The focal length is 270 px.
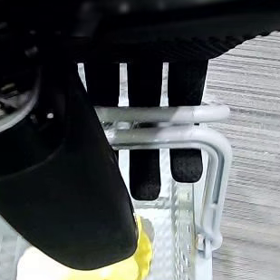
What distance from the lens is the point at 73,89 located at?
0.06 metres

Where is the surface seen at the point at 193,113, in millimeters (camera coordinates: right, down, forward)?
(21, -10, 107)

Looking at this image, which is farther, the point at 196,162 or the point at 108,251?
the point at 196,162

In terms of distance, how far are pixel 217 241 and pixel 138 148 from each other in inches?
5.17

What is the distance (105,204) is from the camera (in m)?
0.08

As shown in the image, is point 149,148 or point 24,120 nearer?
point 24,120

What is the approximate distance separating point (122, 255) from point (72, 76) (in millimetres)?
67

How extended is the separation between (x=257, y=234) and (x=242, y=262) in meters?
0.07

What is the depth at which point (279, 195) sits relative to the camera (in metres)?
0.63

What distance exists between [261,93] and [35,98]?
81.5 cm

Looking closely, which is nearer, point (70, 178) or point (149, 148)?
point (70, 178)

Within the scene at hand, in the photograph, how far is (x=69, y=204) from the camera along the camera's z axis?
2.75 inches

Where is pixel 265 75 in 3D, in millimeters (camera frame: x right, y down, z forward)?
(359, -184, 810)

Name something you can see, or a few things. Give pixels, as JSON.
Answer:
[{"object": "pale yellow vegetable", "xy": [91, 278]}]

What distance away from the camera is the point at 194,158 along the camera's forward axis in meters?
0.12

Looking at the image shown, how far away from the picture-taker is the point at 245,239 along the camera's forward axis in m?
0.58

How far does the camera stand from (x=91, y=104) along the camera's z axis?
0.229 feet

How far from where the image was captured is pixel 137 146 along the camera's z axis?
0.10m
